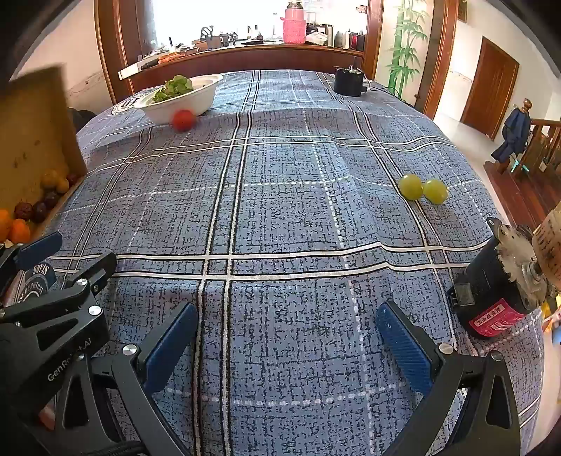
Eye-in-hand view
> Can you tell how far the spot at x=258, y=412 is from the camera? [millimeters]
About 80mm from the camera.
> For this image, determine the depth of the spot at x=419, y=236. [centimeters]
Estimated at 14.0cm.
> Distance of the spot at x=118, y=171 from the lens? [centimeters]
I'd say 19.9cm.
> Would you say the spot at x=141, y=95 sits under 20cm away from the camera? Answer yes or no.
No
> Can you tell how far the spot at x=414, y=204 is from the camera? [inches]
Approximately 6.3in.
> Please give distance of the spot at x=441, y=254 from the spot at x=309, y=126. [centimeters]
Around 20.7cm, point to point.
